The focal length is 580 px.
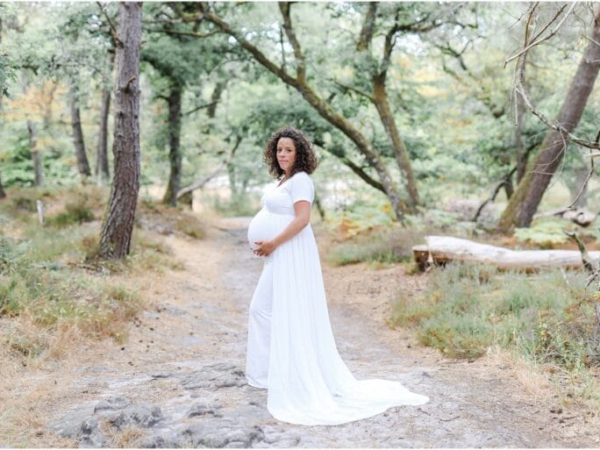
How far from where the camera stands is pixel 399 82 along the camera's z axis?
1660cm

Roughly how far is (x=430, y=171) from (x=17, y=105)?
38.2 ft

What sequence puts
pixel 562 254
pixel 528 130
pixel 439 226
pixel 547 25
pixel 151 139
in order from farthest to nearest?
pixel 151 139 → pixel 528 130 → pixel 439 226 → pixel 562 254 → pixel 547 25

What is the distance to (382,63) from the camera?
14.2 metres

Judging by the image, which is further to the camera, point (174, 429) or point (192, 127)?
point (192, 127)

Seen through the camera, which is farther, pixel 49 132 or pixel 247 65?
pixel 49 132

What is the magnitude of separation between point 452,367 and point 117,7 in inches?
441

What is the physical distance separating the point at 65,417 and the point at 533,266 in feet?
24.3

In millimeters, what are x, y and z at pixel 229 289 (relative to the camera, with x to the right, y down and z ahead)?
(-1341, 1232, 10927)

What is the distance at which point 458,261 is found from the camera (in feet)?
31.4

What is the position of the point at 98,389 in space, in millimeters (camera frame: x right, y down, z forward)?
(-1832, 1493, 5216)

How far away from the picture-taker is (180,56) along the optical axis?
16.1 metres

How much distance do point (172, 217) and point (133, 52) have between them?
8027mm

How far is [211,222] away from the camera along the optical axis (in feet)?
69.9

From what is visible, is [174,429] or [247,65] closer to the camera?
[174,429]

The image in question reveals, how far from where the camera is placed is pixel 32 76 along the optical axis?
12.5 metres

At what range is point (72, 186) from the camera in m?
17.0

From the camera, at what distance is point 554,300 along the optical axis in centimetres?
687

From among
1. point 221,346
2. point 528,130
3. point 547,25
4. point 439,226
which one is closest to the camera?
point 547,25

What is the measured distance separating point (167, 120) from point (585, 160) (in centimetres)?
1215

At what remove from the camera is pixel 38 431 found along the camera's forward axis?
13.6ft

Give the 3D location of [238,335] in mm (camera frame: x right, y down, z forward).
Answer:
(-860, 1536, 8007)

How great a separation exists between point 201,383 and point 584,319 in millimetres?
3937
